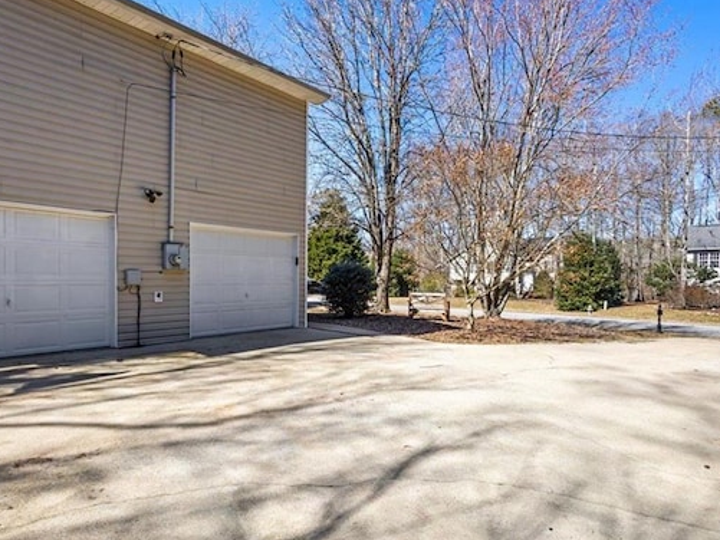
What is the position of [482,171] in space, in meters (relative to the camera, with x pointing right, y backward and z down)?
(2.58, -10.46, -2.07)

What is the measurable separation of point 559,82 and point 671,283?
16.2 m

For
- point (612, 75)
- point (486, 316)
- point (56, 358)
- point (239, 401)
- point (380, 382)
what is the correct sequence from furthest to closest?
1. point (486, 316)
2. point (612, 75)
3. point (56, 358)
4. point (380, 382)
5. point (239, 401)

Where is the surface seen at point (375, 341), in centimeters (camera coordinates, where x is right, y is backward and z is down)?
(31, -933, 132)

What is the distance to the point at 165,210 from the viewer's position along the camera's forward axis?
866 cm

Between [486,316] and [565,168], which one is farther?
[486,316]

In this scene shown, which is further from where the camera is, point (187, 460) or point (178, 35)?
point (178, 35)

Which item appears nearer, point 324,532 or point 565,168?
point 324,532

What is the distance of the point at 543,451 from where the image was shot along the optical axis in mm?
3610

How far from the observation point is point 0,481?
2984mm

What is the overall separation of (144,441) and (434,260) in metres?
9.21

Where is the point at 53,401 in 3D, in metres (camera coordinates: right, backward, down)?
(-2.71, -4.69, 1.17)

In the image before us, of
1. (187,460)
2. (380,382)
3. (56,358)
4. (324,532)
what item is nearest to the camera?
(324,532)

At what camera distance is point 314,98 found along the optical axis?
36.0 ft

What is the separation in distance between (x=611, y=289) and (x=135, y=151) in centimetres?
2067

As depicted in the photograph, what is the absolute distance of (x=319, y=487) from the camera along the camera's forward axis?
9.71 ft

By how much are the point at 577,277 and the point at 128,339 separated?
18.5 m

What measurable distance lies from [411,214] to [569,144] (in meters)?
4.33

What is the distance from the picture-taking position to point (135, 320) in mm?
8215

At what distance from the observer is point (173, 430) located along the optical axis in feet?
12.8

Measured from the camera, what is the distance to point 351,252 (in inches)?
1001

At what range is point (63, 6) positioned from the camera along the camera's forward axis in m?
7.30

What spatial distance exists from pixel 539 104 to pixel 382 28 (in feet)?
19.8
